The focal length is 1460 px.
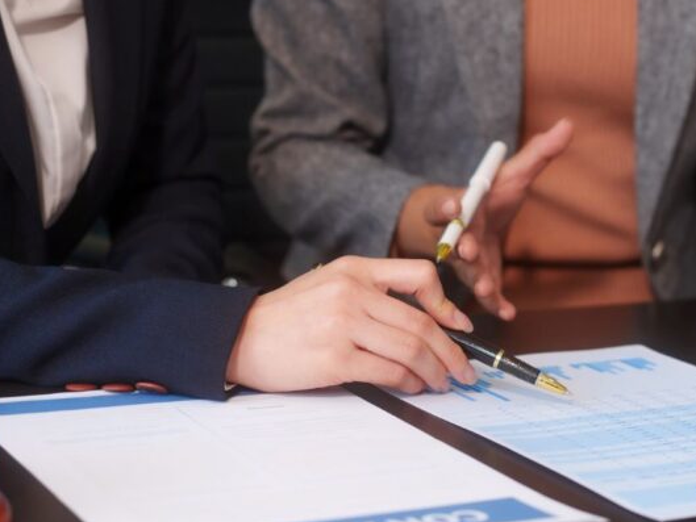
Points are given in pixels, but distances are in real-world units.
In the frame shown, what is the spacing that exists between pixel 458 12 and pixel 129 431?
0.76 m

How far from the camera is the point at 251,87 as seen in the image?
201 centimetres

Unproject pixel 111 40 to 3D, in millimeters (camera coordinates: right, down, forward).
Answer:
(-197, -185, 1252)

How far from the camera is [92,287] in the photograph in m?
0.95

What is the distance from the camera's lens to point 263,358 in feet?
2.98

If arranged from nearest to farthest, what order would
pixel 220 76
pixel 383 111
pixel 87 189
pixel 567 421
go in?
pixel 567 421 → pixel 87 189 → pixel 383 111 → pixel 220 76

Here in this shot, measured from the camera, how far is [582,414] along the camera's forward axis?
0.90m

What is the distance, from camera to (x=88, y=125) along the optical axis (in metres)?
1.24

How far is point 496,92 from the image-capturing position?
57.9 inches

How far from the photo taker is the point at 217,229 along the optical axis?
1.40 metres

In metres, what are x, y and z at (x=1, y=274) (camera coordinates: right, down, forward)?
(-0.22, 0.01, 0.96)

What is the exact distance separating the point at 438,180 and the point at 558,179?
125 millimetres

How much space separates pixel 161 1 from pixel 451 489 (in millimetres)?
710

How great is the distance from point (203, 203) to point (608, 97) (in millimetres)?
444

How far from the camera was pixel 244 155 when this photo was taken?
78.6 inches

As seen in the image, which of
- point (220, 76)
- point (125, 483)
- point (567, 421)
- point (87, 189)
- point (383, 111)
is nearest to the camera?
point (125, 483)

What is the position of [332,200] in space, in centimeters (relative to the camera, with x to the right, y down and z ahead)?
(-2, -6, 143)

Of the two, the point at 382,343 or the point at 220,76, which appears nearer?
the point at 382,343

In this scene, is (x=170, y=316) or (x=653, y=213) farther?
(x=653, y=213)

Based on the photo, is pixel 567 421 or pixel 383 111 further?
pixel 383 111

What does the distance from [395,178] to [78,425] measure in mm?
610

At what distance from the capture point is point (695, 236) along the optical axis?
1566 millimetres

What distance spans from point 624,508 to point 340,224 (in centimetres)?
72
